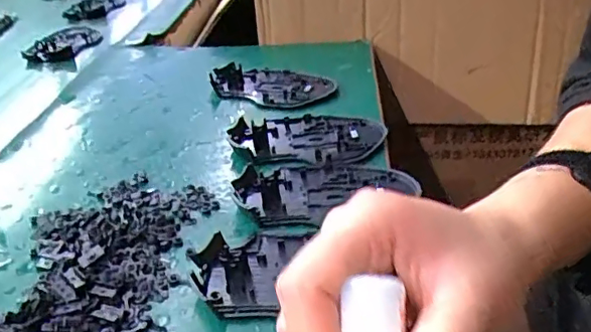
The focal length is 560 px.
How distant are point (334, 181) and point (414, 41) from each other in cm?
31.1

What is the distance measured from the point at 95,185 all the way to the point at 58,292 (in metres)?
0.122

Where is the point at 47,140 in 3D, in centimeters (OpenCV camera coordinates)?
(-19.7, -2.0, 44.8)

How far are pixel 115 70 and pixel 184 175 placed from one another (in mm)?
226

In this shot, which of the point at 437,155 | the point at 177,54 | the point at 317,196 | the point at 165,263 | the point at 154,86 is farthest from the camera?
the point at 437,155

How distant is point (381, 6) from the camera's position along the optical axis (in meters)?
0.609

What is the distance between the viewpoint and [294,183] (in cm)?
37.8

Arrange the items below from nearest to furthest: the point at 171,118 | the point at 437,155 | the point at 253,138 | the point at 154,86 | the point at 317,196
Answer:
the point at 317,196
the point at 253,138
the point at 171,118
the point at 154,86
the point at 437,155

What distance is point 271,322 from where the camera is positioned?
278mm

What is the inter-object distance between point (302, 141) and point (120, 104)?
0.187 meters

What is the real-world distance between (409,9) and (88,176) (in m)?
0.390

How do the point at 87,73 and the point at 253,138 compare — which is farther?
the point at 87,73

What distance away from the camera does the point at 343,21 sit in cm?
63.5

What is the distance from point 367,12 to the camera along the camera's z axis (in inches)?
24.42

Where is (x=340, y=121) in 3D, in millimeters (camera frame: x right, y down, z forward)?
(37, -36, 451)

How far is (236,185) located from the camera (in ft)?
1.211

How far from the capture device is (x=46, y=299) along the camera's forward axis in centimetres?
28.1

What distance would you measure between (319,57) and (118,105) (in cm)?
20.6

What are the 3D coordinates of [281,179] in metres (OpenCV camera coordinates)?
(-0.010, 0.009, 0.382)

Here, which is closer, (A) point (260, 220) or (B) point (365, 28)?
(A) point (260, 220)

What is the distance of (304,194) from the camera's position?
368 mm

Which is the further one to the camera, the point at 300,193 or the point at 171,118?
the point at 171,118

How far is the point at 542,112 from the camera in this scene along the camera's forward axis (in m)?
0.629
